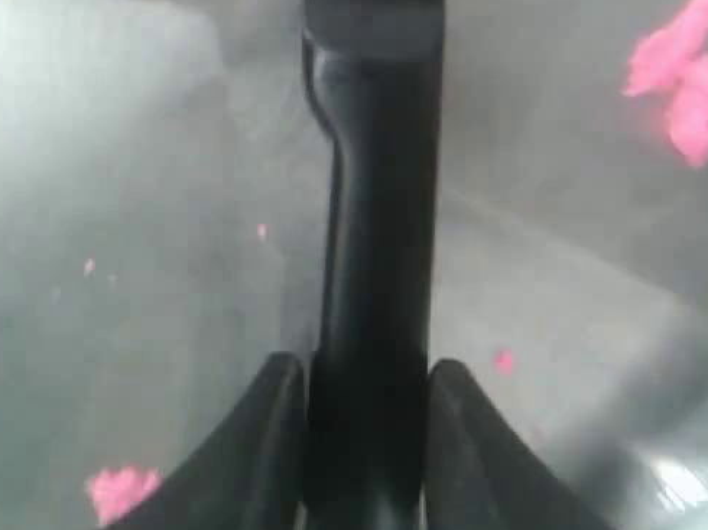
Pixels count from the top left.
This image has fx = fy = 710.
Operator: Report the depth value at the spot at pixel (136, 188). Answer in millimeters.
Robot: 130 mm
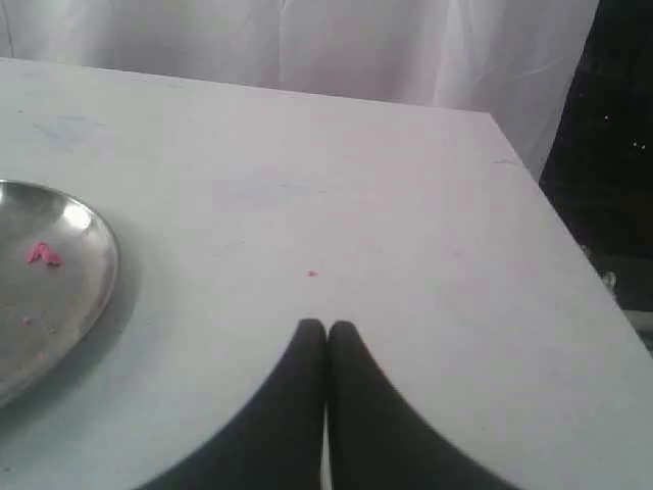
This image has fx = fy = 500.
Operator: Report the depth value at the spot at pixel (182, 246). Answer in millimeters.
Robot: 406 mm
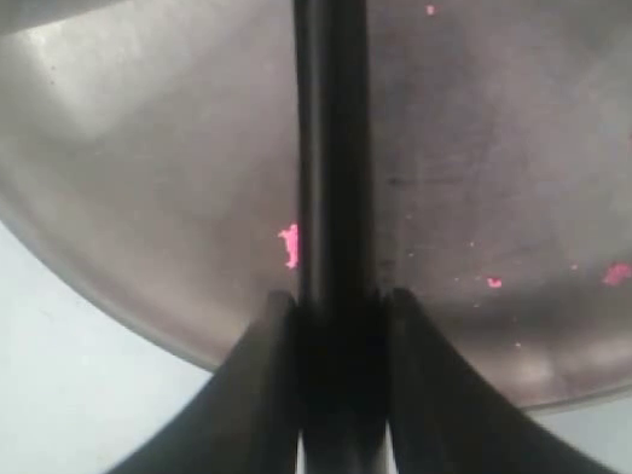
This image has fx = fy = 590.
Operator: Report the depth value at the spot at pixel (359, 139). Answer in millimeters.
Robot: 114 mm
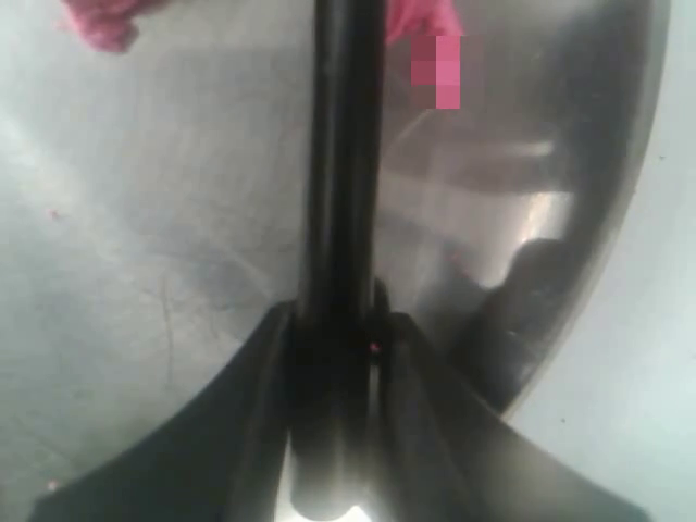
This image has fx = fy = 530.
Operator: Report the depth value at the spot at pixel (86, 209). Answer in millimeters.
Robot: 106 mm
